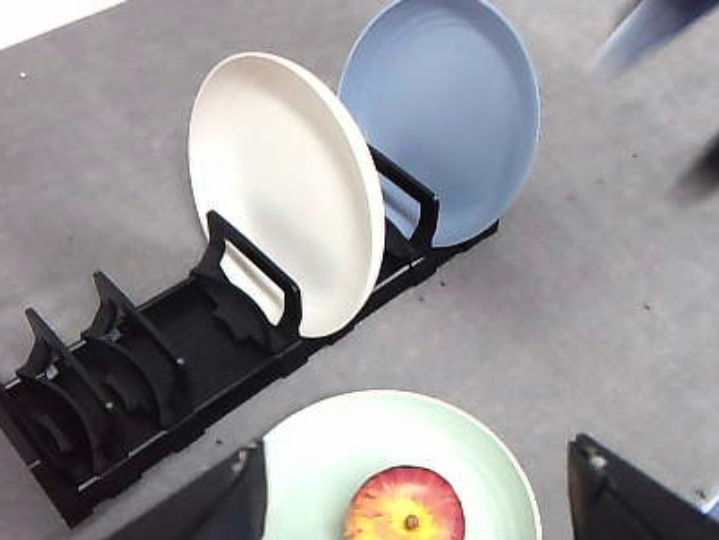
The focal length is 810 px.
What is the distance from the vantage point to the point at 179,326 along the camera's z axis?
2.064ft

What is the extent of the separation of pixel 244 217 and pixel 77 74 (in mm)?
324

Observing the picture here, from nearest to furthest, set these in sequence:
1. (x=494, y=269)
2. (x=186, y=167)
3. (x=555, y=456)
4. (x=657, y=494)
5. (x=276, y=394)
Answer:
(x=657, y=494), (x=555, y=456), (x=276, y=394), (x=494, y=269), (x=186, y=167)

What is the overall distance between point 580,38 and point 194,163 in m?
0.476

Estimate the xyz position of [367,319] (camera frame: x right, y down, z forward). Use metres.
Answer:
(0.006, 0.039, 0.638)

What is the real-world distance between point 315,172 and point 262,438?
18.6 centimetres

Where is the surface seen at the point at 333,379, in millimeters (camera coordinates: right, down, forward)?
(-19, 82, 602)

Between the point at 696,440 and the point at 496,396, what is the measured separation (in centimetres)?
14.4

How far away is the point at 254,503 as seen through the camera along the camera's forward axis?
0.395 feet

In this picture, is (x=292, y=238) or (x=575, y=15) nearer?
(x=292, y=238)

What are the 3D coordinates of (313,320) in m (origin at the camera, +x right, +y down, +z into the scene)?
(-0.033, 0.037, 0.590)

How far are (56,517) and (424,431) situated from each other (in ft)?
0.805

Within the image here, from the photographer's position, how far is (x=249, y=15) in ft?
2.996

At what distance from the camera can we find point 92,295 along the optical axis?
0.658 m

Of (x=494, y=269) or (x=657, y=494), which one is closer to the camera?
(x=657, y=494)

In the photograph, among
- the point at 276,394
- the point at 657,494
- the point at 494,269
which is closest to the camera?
the point at 657,494

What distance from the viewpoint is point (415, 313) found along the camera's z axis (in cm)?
64.0

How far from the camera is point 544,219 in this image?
0.704 m

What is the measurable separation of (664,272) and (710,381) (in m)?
0.108

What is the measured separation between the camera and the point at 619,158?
75.4cm

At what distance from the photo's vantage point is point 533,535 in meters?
0.501

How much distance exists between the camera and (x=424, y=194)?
62.1 centimetres

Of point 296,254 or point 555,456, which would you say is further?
point 296,254
